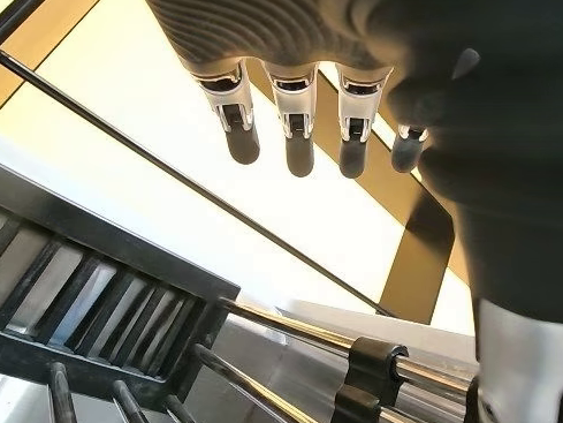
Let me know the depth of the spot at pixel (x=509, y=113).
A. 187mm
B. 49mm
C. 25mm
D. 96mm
B.
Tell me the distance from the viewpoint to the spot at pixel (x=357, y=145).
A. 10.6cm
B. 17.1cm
B.
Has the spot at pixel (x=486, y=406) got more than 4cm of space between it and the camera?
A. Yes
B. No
A.
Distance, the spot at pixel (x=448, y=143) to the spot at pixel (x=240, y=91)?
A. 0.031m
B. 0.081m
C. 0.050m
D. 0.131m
B.
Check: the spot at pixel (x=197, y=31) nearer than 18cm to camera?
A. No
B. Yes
B.
